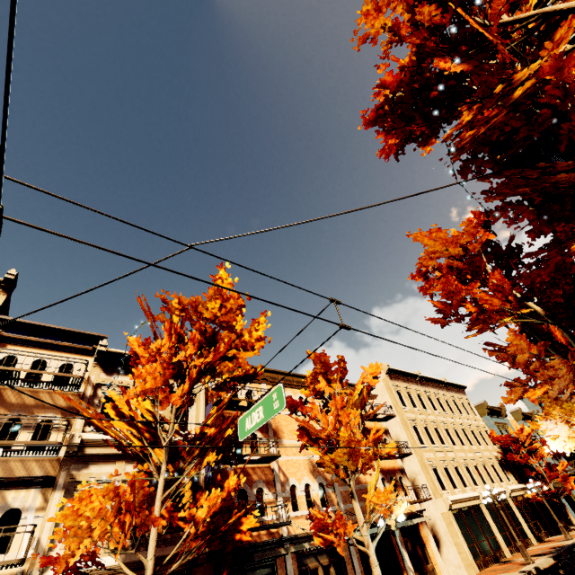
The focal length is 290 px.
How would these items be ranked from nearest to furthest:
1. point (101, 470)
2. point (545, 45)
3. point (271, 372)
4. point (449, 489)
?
point (545, 45), point (101, 470), point (271, 372), point (449, 489)

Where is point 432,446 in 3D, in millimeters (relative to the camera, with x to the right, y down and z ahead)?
(11466, 12602, 22719)

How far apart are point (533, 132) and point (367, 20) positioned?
370 cm

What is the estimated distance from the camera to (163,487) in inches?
349

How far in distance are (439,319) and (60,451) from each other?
1483cm

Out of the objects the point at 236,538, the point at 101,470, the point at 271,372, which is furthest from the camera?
the point at 271,372

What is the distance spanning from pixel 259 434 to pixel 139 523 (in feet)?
30.1

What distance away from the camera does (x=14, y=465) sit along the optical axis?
9922 mm

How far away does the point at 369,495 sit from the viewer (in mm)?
11125

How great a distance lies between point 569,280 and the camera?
855 cm

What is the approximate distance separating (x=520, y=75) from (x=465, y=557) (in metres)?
24.8

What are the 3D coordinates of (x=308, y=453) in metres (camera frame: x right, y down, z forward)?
(1.25, 9.79, 16.98)

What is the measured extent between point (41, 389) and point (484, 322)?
55.6 feet

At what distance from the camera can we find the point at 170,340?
9.88 meters

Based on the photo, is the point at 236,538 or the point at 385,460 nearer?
the point at 236,538

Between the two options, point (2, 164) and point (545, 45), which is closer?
point (2, 164)

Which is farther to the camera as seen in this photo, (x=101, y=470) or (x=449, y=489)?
(x=449, y=489)

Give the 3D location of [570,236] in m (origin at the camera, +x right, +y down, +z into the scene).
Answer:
(4.79, -0.86, 4.86)

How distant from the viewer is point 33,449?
9953 millimetres

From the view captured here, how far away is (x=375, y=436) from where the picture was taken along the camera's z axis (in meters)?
12.2

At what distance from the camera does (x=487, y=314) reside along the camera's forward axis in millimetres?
9531

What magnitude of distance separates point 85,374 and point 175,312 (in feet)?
22.5

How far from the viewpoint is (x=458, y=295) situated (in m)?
8.78
